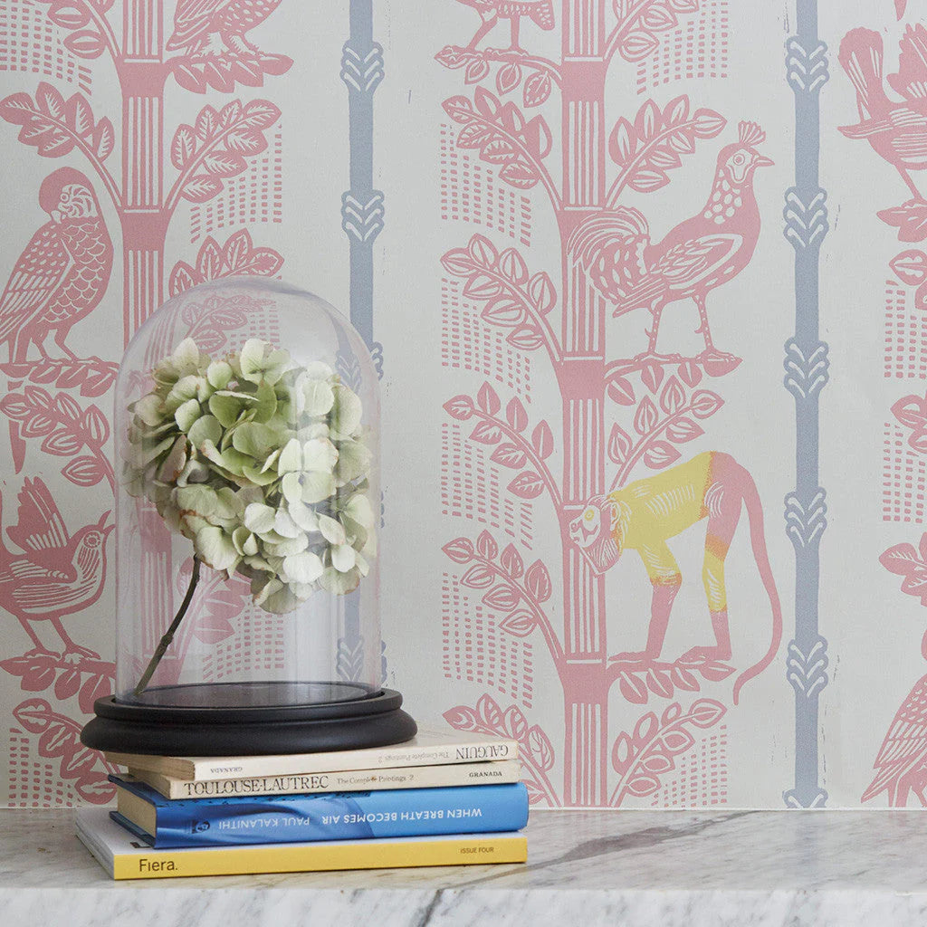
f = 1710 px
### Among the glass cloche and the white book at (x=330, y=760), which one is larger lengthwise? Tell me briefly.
The glass cloche comes out bigger.

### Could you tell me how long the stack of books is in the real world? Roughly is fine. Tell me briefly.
Around 24 centimetres long.

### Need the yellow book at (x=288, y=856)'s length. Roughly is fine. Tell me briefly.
23 centimetres, roughly.

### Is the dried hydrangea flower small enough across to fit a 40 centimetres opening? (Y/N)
Y

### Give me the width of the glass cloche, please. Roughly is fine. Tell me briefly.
Around 15 centimetres, I'd say.

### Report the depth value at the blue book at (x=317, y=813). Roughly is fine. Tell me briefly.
The camera is 92 centimetres from the blue book at (x=317, y=813).

